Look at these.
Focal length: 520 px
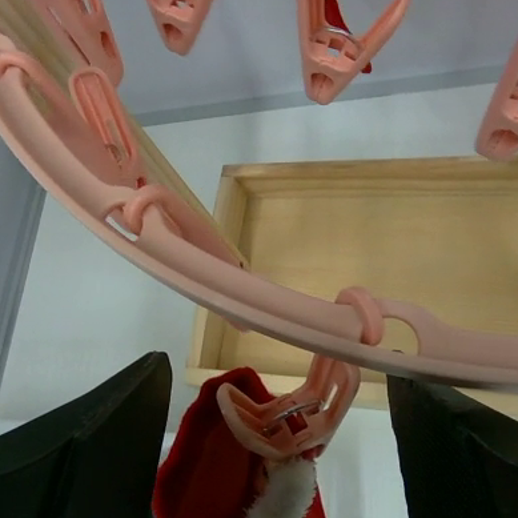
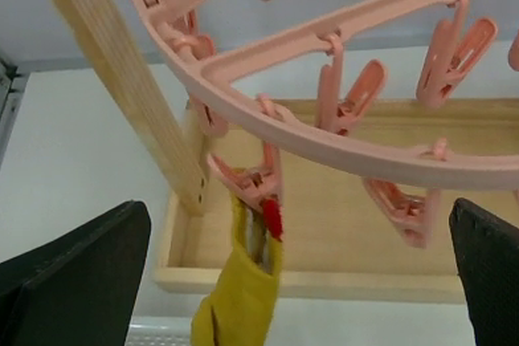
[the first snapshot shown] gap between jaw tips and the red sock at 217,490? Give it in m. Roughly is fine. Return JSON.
{"answer_m": 0.05}
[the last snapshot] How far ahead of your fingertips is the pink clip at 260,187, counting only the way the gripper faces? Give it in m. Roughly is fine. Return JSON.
{"answer_m": 0.06}
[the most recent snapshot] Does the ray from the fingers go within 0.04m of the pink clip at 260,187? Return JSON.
{"answer": false}
